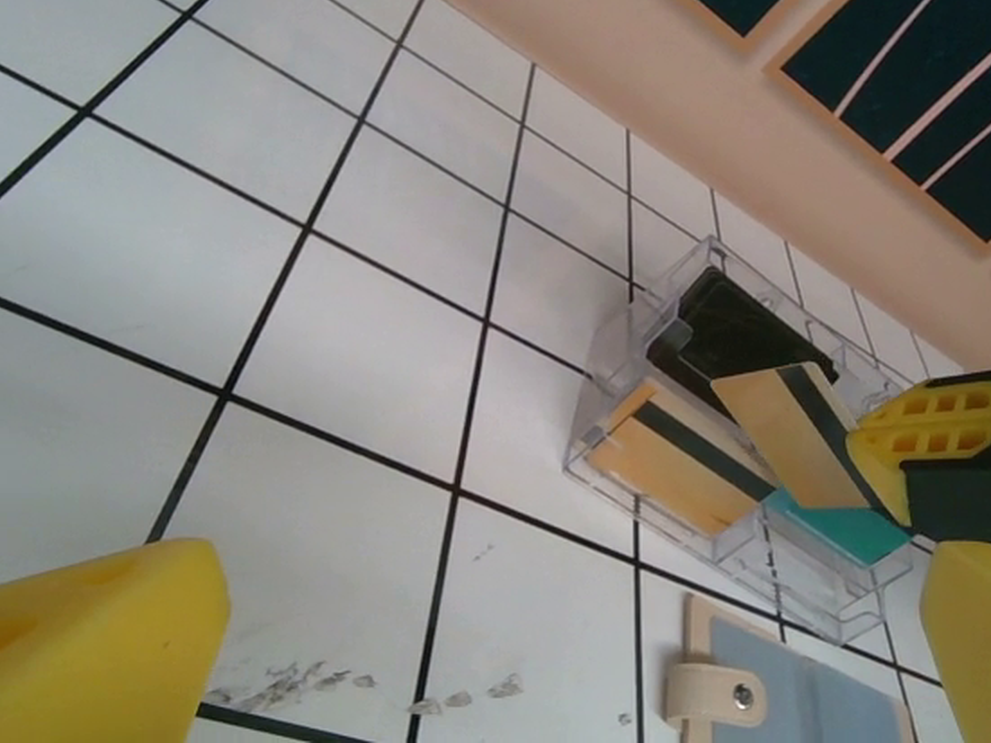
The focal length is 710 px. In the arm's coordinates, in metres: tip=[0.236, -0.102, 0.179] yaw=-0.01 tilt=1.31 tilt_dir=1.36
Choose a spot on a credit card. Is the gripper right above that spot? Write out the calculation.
Credit card: at (794, 430)
Where the gripper would land: below the image
Gap right in the image ≈ 0.177 m
Gap up in the image ≈ 0.141 m
Image right, in the arm's axes = (cos(yaw), sin(yaw)) = (cos(-0.01), sin(-0.01)) = (1.000, -0.010)
Image up, in the arm's axes = (-sin(yaw), cos(yaw)) = (0.010, 1.000)
Move = gap right * image right + gap up * image up = 0.177 * (1.000, -0.010) + 0.141 * (0.010, 1.000) = (0.178, 0.139) m
Target = tip + move = (0.236, -0.102) + (0.178, 0.139) = (0.414, 0.037) m
Length of the move = sqrt(0.178^2 + 0.139^2) = 0.226 m
Lined up (within 0.02 m)? 0.226 >= 0.02, so no
